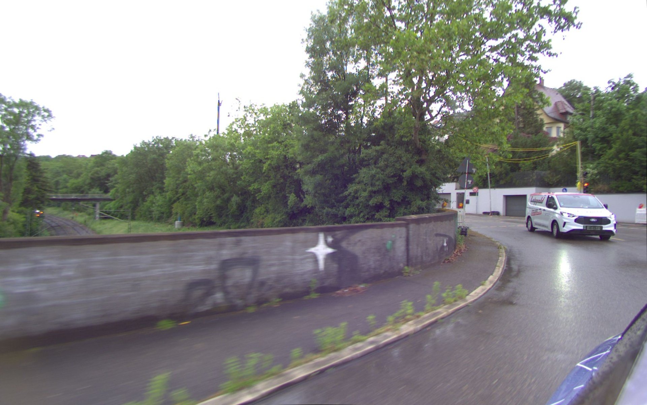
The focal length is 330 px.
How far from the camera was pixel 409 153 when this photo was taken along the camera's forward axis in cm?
1408

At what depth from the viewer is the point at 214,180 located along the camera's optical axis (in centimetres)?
3655

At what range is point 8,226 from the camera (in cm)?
4431

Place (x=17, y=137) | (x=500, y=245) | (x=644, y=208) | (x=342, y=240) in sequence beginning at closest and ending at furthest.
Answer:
(x=342, y=240) → (x=500, y=245) → (x=644, y=208) → (x=17, y=137)

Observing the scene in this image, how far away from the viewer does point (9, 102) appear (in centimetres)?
4111

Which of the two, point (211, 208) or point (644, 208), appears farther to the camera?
point (211, 208)

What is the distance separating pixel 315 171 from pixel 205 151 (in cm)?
2146

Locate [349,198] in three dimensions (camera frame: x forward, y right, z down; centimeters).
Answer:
(1859, 171, 2)

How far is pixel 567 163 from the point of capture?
30352mm

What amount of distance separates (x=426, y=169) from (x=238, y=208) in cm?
2741

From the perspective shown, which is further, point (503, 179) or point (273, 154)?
point (503, 179)

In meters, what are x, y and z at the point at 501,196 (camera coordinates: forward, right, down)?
(34.44, 18.73, -0.16)

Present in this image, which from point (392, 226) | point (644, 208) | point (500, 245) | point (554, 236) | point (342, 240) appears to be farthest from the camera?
point (644, 208)

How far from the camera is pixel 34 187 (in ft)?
216

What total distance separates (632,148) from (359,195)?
21237 mm

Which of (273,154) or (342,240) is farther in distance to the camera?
(273,154)

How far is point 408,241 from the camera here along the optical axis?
6.55 meters

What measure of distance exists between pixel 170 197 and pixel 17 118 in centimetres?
2343

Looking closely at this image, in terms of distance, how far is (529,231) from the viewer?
53.9 ft

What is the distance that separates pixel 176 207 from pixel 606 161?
51290mm

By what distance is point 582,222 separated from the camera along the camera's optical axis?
1343 cm

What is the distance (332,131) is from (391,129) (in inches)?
135

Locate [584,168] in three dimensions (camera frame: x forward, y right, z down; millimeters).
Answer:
(25447, 20148, -2231)
